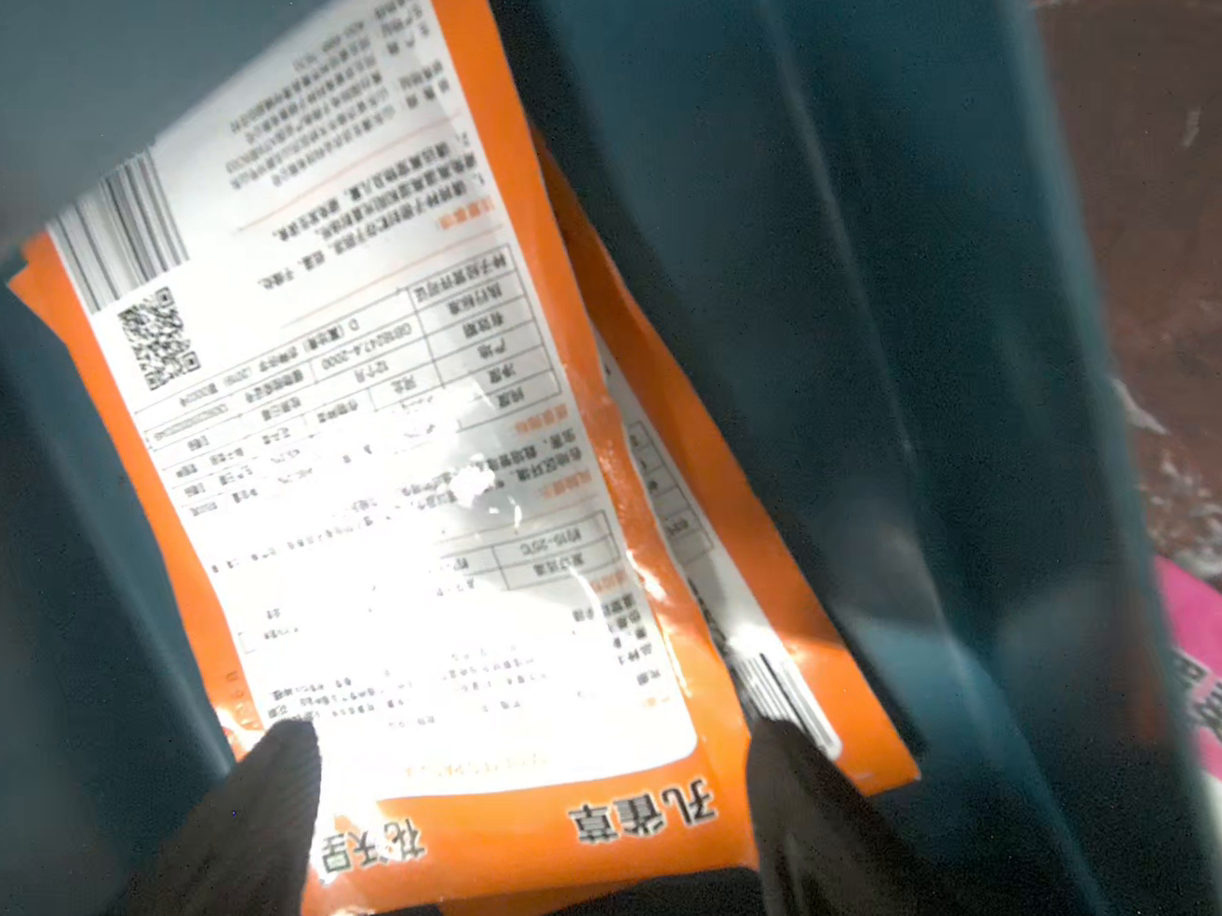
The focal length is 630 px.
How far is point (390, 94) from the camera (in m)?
0.11
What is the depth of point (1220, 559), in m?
0.10
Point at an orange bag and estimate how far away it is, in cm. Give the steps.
Pixel: (305, 287)
Edges: (228, 83), (516, 890)
Apparent size = √((516 − 228)² + (890 − 83)²) = 857 px
Real size ≈ 17.2 cm
Depth = focal length × real size / apparent size = 630 × 17.2 / 857 = 12.6 cm
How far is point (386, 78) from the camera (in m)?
0.11
